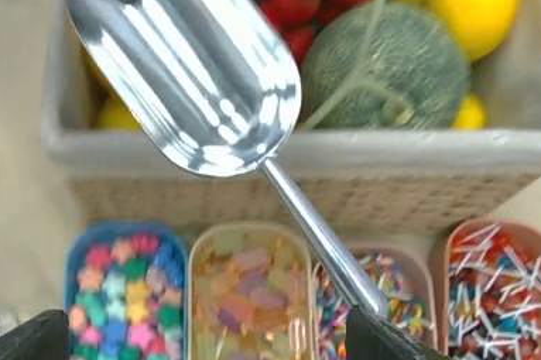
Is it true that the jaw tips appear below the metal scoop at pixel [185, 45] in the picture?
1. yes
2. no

1

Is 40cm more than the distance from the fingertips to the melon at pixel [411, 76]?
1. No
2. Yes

2

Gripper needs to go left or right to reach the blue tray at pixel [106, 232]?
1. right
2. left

2

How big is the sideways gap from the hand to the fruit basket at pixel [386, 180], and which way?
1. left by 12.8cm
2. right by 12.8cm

2

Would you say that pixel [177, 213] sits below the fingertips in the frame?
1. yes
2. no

2

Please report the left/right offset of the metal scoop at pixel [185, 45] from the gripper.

left by 0.8cm

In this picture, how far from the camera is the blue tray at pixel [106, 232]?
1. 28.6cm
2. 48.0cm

2

